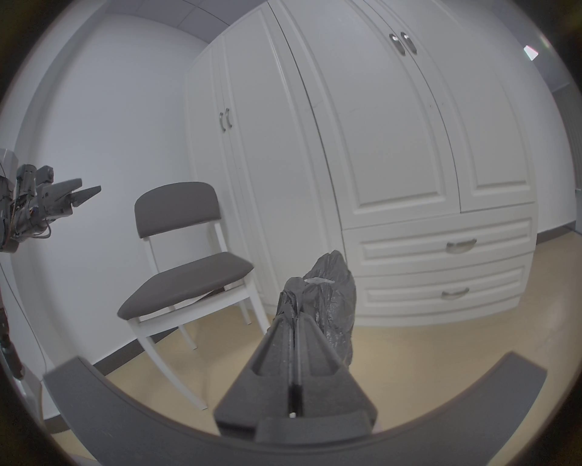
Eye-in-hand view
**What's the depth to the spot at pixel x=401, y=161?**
38.5 centimetres

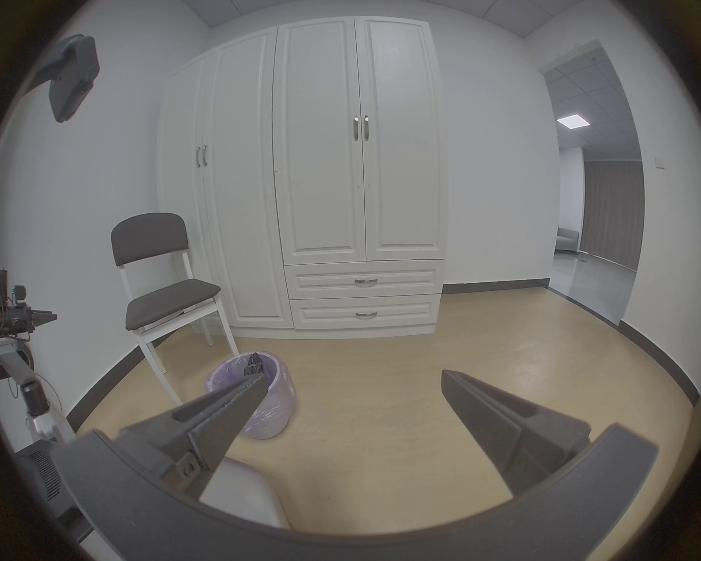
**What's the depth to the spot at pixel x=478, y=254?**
142.5 centimetres

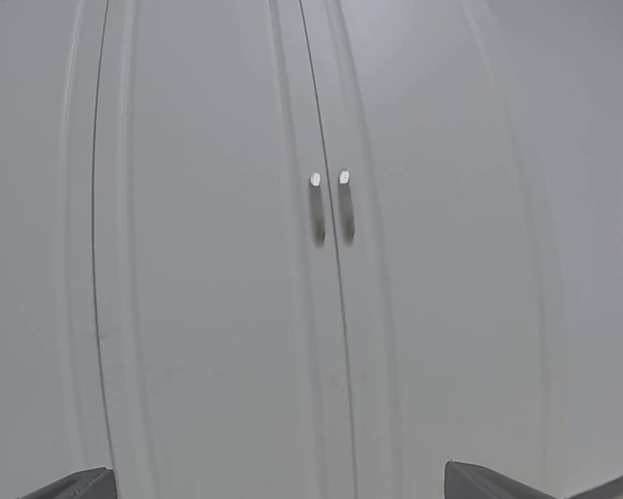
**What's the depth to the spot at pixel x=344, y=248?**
55.5 centimetres

